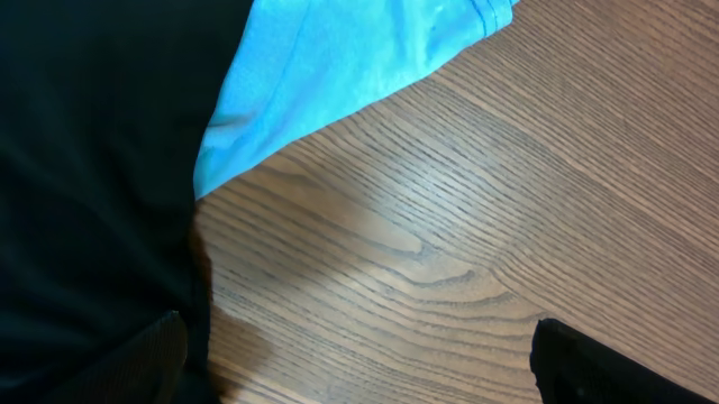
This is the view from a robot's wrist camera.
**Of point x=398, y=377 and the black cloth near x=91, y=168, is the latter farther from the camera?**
nope

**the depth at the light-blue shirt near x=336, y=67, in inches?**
8.0 inches

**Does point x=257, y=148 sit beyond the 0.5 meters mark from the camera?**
nope

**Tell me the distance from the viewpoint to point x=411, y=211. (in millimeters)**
223 millimeters

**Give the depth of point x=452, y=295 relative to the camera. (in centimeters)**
23.3 centimeters

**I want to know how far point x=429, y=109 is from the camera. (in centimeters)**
21.6 centimeters

